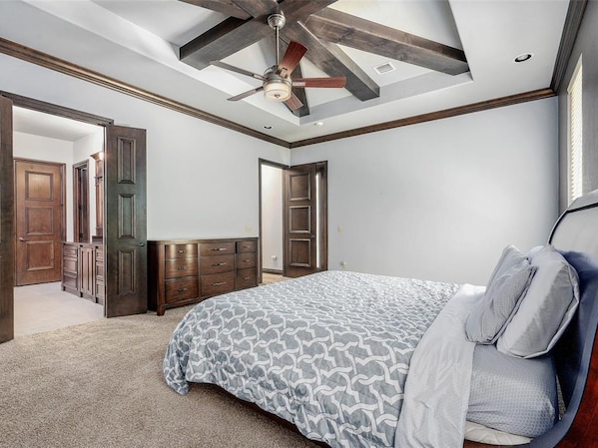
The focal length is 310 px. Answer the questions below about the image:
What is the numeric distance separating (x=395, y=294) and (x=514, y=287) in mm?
1025

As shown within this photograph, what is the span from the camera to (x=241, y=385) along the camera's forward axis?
5.48ft

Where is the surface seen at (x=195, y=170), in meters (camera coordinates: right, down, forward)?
(-1.55, -0.80, 4.52)

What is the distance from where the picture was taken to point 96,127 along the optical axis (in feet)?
16.4

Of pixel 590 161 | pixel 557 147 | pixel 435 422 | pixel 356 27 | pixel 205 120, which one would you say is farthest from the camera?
pixel 205 120

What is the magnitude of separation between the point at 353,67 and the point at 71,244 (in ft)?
16.4

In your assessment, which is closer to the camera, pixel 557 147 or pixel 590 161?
pixel 590 161

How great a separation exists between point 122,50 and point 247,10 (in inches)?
54.1

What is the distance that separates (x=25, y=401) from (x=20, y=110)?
4.35 meters

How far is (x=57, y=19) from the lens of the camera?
2.48m

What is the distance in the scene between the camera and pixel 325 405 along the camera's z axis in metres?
1.36

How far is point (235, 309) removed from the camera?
187 cm

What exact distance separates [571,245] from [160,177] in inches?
164

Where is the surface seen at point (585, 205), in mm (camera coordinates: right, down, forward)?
(1353, -90, 1484)

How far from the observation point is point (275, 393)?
153cm

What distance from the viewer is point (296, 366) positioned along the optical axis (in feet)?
4.86

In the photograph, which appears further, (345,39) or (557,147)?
(557,147)

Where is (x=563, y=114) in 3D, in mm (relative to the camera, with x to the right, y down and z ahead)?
(2890, -1201, 3427)

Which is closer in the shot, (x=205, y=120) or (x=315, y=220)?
(x=205, y=120)

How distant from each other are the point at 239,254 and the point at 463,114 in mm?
3799

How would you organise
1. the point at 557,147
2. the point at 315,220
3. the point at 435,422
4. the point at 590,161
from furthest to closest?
1. the point at 315,220
2. the point at 557,147
3. the point at 590,161
4. the point at 435,422

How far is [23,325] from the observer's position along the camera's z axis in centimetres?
321

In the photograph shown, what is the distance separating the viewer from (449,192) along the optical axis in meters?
4.48
